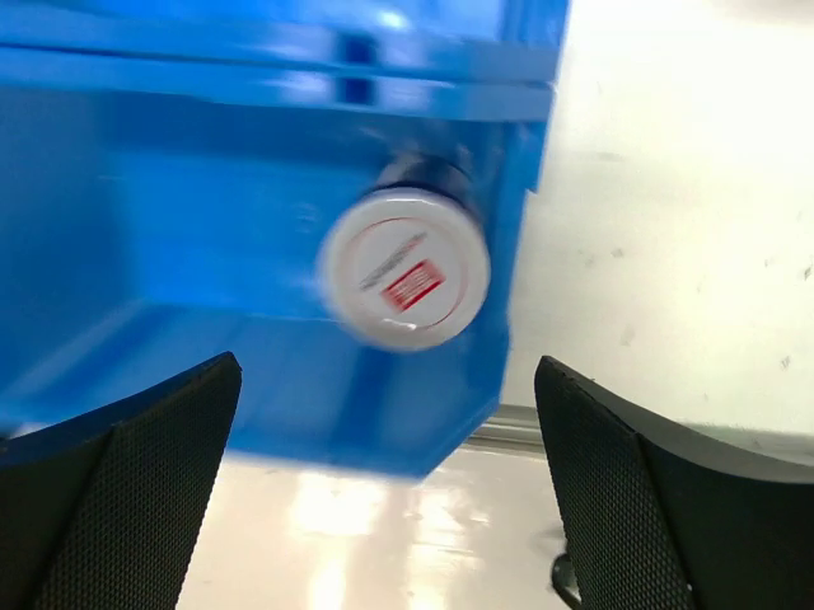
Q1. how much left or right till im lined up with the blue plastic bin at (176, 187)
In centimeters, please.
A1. left 12.5 cm

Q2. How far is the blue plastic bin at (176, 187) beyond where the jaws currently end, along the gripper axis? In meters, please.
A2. about 0.149 m

